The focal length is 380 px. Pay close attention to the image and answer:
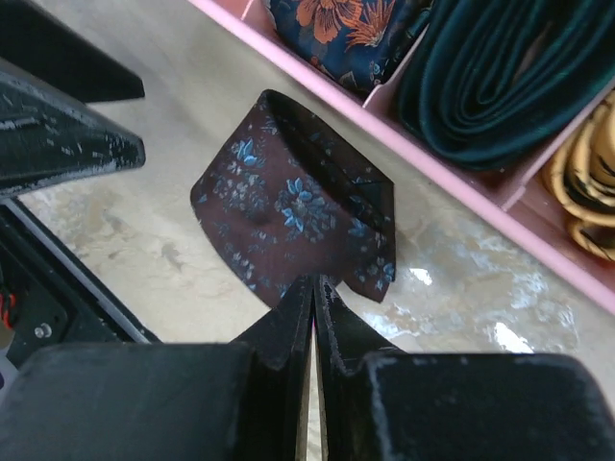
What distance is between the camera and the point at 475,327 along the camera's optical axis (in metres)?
0.212

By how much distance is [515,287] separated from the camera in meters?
0.200

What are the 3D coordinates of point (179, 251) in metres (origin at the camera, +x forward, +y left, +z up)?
(0.276, 0.100, -0.011)

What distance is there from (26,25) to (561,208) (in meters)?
0.270

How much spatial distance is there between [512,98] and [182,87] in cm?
20.0

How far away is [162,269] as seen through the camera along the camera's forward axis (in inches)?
11.24

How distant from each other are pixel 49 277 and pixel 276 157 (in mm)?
284

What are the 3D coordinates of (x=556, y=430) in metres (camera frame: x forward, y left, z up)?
(0.030, -0.019, -0.015)

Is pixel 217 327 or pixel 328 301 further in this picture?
pixel 217 327

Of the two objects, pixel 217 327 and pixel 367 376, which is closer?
pixel 367 376

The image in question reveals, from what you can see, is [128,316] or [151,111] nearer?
[151,111]

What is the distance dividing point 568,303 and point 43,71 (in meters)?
0.296

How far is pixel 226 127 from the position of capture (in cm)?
24.3

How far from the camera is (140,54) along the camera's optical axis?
0.839ft

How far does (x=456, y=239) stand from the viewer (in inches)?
8.12

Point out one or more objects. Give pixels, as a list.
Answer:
- gold tie (586,173)
- floral tie (346,29)
- green tie (500,78)

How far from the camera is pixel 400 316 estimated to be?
0.226 meters

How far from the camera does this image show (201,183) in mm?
199
